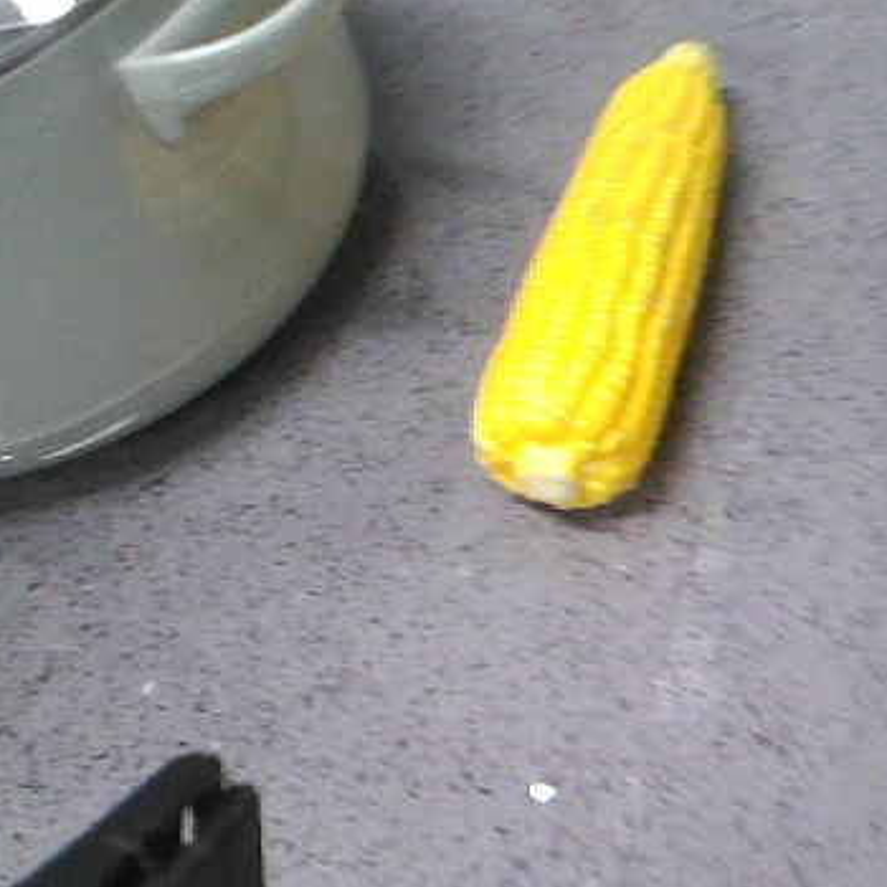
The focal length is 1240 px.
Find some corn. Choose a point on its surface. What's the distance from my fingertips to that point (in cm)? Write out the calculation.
Where the fingertips would meet: at (609, 834), depth ≈ 11.7 cm
Corn: at (576, 389), depth ≈ 32.2 cm
Ahead = object depth - fingertip depth = 32.2 - 11.7 = 20.5 cm
Right of the fingertips ≈ -0.3 cm
Down from the fingertips ≈ -5.9 cm
Distance = sqrt(ahead^2 + right^2 + down^2) = sqrt(20.5^2 + (-0.3)^2 + (-5.9)^2) = 21.3 cm
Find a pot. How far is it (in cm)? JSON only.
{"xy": [69, 135], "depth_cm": 29.7}
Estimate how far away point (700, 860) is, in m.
0.30
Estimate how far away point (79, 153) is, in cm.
30.1
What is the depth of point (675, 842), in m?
0.30
